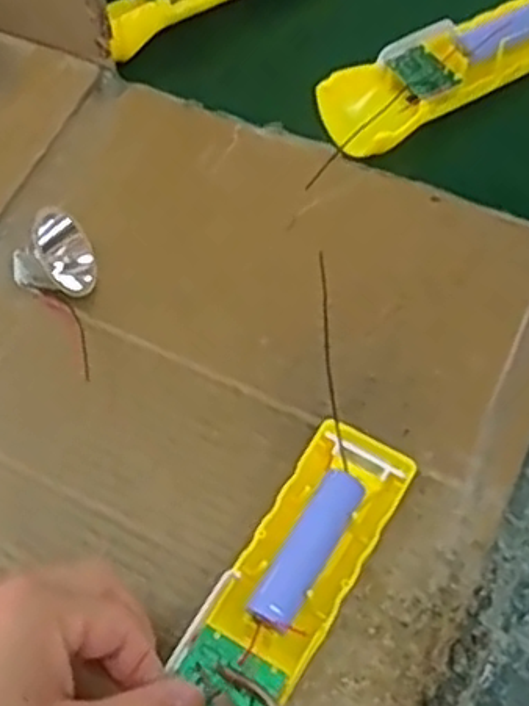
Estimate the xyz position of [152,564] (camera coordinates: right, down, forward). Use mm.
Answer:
(-46, 86, 362)

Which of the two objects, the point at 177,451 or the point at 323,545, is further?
the point at 177,451

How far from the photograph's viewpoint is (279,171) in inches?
17.31

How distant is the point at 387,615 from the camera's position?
353 millimetres

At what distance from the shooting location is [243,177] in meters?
0.441

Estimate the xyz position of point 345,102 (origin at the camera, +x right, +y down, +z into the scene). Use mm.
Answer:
(41, -128, 454)

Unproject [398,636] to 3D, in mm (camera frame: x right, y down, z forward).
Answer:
(51, 109, 350)

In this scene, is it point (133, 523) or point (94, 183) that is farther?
point (94, 183)

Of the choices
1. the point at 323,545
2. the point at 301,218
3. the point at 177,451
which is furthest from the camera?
the point at 301,218

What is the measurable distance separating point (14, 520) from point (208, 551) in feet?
0.276

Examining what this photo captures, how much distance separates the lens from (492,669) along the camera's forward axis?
0.349m

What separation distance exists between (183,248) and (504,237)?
0.149 m

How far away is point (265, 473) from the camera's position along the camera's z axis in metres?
0.375

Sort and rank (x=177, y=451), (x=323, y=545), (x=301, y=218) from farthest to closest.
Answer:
(x=301, y=218), (x=177, y=451), (x=323, y=545)

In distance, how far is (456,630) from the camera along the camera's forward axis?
35.1 cm

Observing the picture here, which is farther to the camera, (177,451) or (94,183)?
(94,183)

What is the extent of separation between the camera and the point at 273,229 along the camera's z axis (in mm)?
427

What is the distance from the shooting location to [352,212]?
16.80 inches

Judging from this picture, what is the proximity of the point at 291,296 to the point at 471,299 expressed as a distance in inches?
3.16

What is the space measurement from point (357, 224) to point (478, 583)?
0.555ft

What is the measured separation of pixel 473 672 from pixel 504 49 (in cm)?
29.5

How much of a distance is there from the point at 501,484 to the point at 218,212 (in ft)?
0.594

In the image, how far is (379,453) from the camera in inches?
14.32
